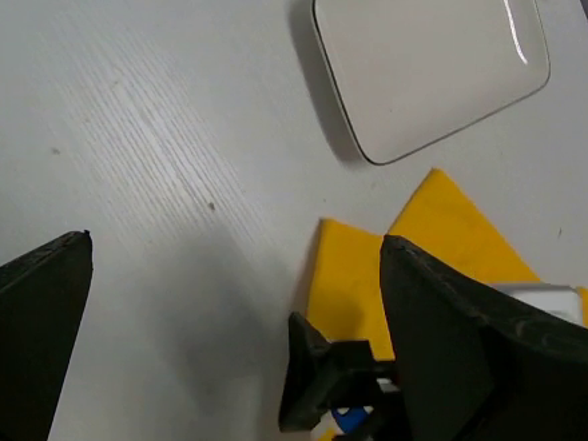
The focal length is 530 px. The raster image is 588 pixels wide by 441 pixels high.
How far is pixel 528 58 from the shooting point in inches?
20.95

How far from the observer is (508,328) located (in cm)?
8.4

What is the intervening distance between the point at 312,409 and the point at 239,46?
26.8 centimetres

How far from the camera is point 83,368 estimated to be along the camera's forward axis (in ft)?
1.19

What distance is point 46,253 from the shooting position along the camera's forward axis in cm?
11.9

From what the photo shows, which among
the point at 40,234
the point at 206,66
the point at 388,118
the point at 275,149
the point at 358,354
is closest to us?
the point at 358,354

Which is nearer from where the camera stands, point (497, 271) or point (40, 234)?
point (40, 234)

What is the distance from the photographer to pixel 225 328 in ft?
1.36

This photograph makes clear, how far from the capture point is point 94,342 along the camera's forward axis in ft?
1.20

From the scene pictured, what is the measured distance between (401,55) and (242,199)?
0.20m

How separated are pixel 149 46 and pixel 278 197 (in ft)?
0.51

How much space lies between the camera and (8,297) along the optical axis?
98mm

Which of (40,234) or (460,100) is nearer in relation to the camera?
(40,234)

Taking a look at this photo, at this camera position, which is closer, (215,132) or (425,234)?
(215,132)

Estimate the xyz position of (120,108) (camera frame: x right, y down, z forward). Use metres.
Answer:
(-0.124, -0.080, 0.363)

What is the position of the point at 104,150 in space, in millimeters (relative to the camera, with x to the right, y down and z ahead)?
(-134, -49, 360)

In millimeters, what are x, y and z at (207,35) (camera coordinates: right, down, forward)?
(-66, -142, 390)

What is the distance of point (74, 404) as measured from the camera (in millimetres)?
362

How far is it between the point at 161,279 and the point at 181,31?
0.612 feet

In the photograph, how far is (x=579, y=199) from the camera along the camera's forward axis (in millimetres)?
613

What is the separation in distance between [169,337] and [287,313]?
0.331 ft

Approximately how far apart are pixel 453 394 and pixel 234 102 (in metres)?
0.34

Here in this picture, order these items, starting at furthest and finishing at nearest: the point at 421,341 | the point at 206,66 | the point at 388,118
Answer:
1. the point at 388,118
2. the point at 206,66
3. the point at 421,341
